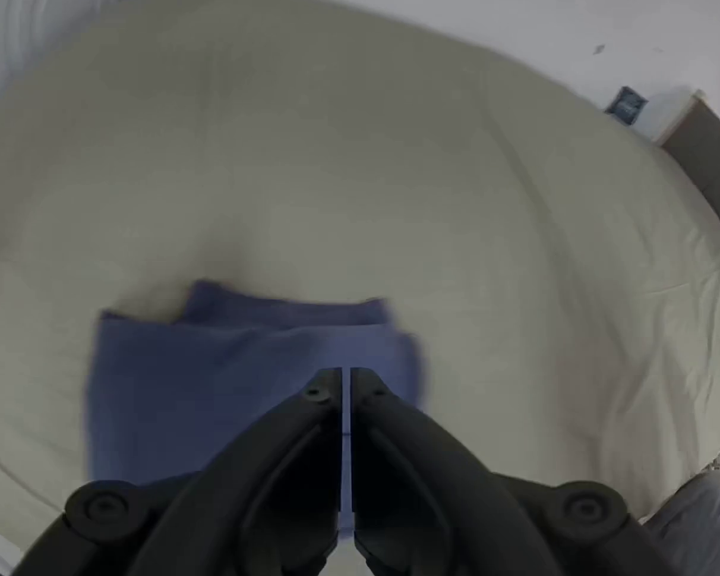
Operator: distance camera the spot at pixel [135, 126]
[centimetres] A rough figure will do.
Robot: It's about 33 centimetres away.
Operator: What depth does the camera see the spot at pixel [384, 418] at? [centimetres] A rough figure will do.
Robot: The depth is 9 centimetres.
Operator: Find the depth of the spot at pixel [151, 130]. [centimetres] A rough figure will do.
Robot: Somewhere near 34 centimetres.
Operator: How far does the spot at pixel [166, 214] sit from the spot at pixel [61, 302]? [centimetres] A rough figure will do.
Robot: It's about 14 centimetres.
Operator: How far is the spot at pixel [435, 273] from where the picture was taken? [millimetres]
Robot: Roughly 372 millimetres.
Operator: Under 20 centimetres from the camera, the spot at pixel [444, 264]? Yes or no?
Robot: no
